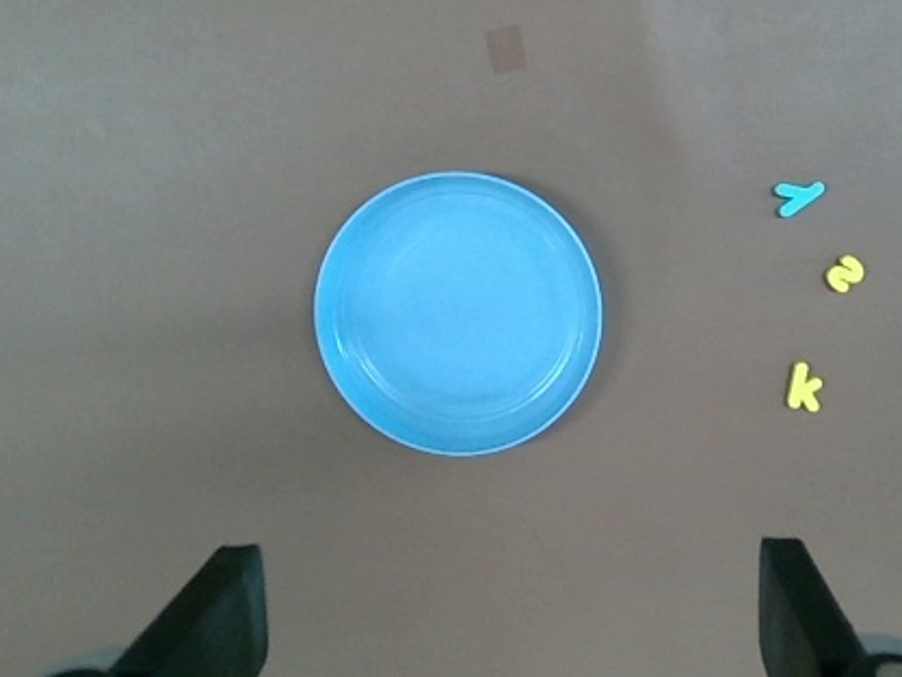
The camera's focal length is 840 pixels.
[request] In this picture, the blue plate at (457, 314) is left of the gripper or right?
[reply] left
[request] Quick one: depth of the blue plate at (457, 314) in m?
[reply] ~0.595 m
